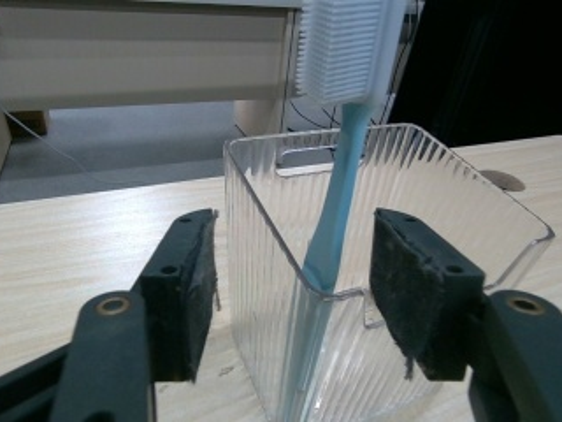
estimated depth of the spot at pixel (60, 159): 1705 mm
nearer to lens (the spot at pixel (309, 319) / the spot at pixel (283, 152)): the spot at pixel (309, 319)
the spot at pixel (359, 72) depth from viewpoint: 75 mm
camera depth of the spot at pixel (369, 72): 76 mm
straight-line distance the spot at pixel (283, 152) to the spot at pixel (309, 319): 91 mm
